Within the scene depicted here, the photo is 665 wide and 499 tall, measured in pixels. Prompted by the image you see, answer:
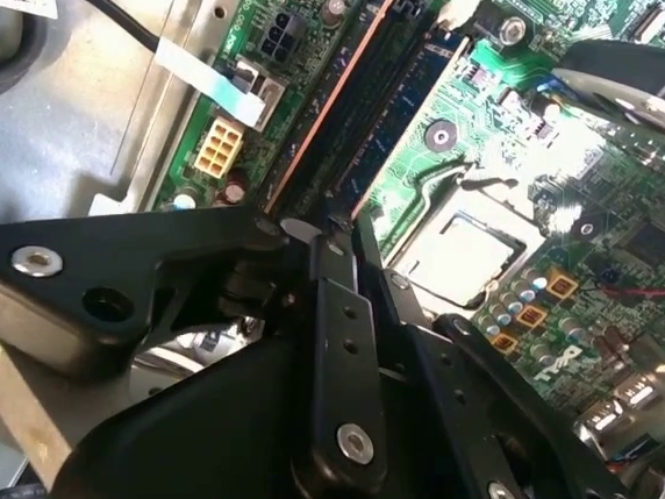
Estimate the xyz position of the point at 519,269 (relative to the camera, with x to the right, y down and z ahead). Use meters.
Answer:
(0.078, 0.008, 0.193)

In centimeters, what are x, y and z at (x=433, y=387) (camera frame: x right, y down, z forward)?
(1.8, 2.5, 8.3)

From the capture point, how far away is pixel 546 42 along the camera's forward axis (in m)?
0.151

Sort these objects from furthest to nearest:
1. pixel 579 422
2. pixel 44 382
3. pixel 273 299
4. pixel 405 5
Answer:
pixel 579 422, pixel 405 5, pixel 273 299, pixel 44 382

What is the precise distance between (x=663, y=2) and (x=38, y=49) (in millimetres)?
206

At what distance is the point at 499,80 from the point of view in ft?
0.515

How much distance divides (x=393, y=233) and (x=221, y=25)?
0.322 ft

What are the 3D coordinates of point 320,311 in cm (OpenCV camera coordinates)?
(-0.2, 1.2, 9.0)

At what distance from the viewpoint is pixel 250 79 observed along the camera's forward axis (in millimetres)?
144

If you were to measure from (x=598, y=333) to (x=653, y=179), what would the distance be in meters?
0.077

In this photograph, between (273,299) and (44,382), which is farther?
(273,299)

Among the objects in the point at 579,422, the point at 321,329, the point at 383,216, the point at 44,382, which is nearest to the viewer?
the point at 44,382

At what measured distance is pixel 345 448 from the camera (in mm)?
62

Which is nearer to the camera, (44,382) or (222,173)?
(44,382)

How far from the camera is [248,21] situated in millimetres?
145

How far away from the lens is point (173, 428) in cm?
6.0

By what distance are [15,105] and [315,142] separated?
0.117 metres

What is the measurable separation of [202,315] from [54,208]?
131 mm

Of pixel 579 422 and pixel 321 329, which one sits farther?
pixel 579 422

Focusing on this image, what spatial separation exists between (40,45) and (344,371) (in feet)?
0.518

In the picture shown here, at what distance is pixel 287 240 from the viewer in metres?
0.113

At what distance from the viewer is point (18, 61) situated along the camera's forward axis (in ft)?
0.506

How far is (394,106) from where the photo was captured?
141mm
